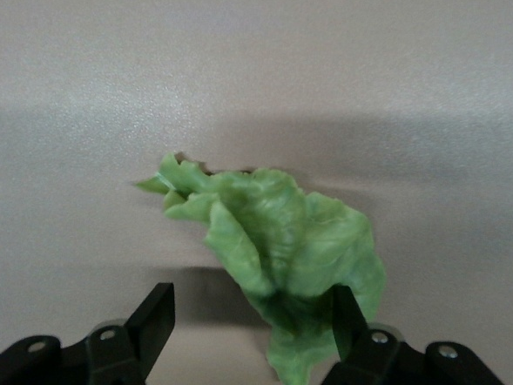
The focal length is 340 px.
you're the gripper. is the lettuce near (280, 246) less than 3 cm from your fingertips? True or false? False.
